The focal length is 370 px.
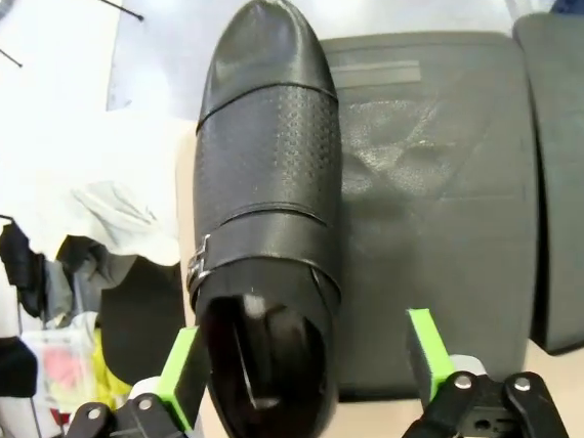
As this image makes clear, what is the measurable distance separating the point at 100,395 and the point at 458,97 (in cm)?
146.8

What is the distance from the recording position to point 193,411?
115mm

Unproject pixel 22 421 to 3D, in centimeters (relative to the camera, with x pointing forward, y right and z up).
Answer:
(150.0, -156.9, -115.3)

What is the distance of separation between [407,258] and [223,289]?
0.13 m

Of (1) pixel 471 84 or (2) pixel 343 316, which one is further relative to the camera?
(2) pixel 343 316

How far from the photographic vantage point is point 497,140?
208 mm

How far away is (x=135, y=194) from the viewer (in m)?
0.63

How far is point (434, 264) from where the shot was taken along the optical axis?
22.6cm

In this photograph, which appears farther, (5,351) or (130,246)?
(5,351)

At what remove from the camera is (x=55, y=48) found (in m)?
1.69

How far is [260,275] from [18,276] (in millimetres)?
1582

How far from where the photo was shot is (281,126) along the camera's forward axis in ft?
0.61

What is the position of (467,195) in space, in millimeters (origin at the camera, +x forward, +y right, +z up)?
(217, 111, 15)

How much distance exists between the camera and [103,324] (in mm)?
919

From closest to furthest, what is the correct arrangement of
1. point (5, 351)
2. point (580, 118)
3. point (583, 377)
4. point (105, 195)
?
point (580, 118)
point (583, 377)
point (105, 195)
point (5, 351)

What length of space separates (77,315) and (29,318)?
385 millimetres

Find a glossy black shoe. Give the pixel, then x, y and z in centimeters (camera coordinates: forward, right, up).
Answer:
[268,209], at (16.5, -1.0, 0.4)

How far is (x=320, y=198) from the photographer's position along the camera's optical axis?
0.570ft
